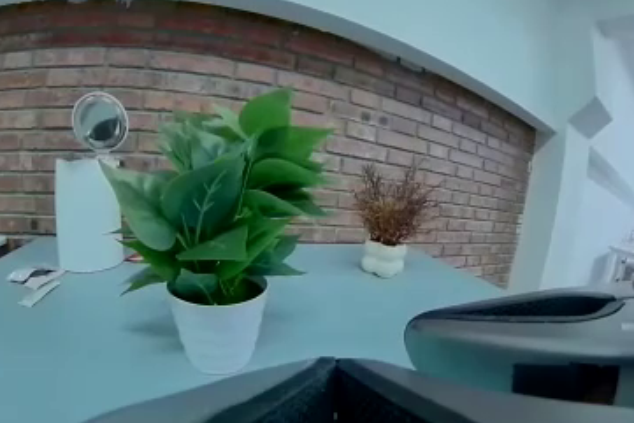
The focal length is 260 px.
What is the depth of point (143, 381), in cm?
21.8
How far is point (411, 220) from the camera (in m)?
0.57
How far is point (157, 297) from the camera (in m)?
0.38
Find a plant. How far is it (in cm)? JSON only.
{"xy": [394, 209], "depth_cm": 55.7}
